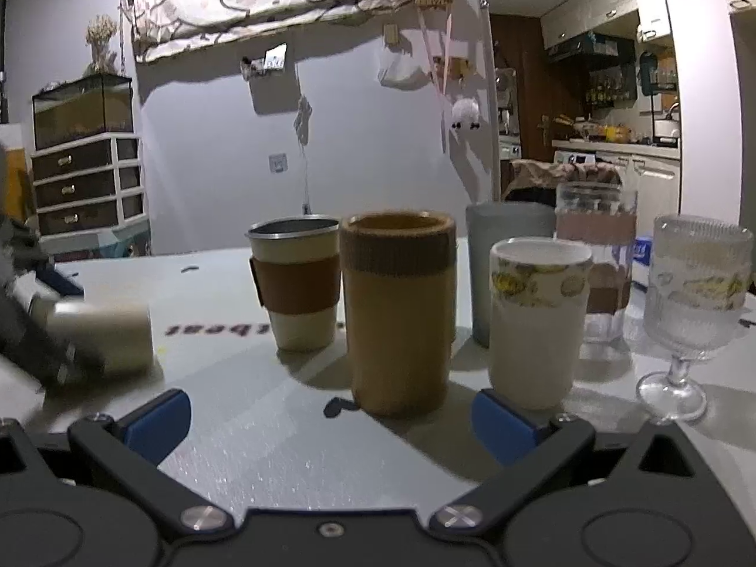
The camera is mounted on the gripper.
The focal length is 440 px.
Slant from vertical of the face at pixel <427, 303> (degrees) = 2
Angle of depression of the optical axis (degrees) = 19
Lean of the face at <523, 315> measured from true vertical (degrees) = 8
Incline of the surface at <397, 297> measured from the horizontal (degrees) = 88
